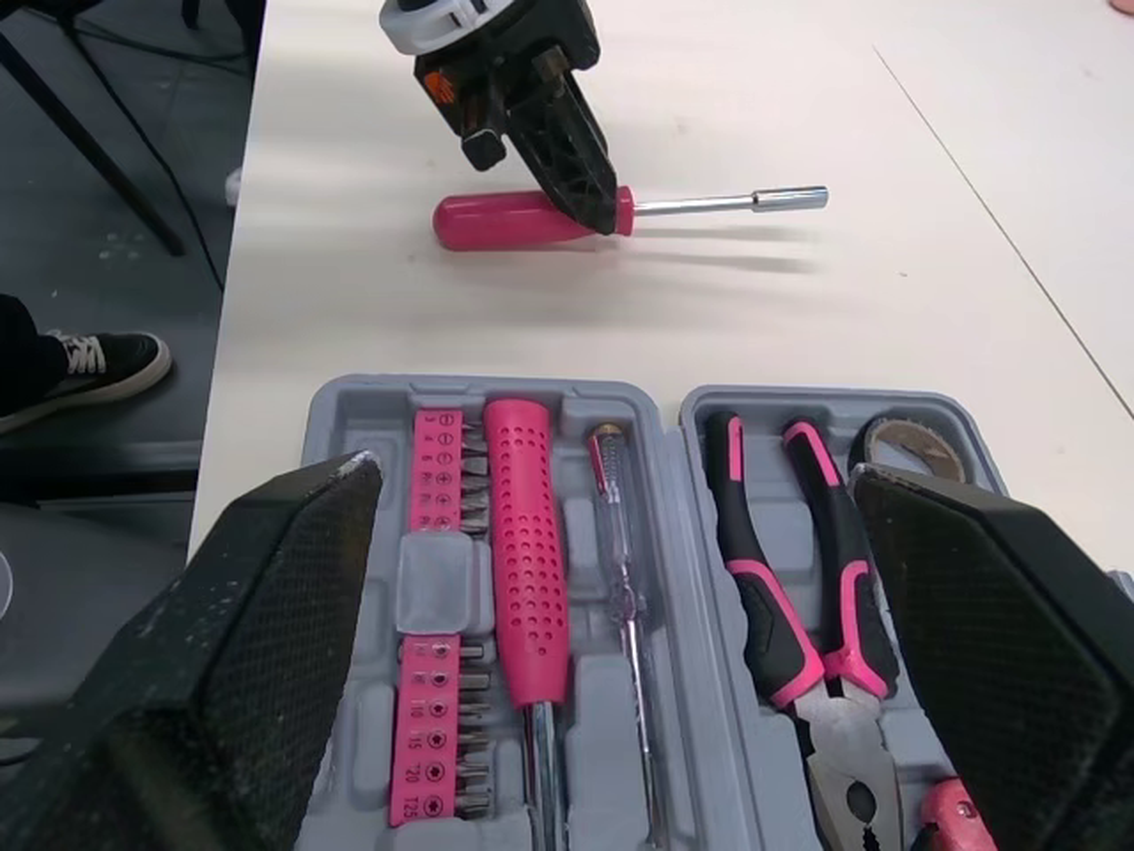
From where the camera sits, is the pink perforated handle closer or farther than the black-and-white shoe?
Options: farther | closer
closer

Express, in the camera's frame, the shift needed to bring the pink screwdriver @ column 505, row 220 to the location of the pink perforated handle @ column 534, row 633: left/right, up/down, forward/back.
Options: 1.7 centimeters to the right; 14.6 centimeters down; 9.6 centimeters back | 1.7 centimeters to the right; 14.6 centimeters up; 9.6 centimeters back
1.7 centimeters to the right; 14.6 centimeters down; 9.6 centimeters back

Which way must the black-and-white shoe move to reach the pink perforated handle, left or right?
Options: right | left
right

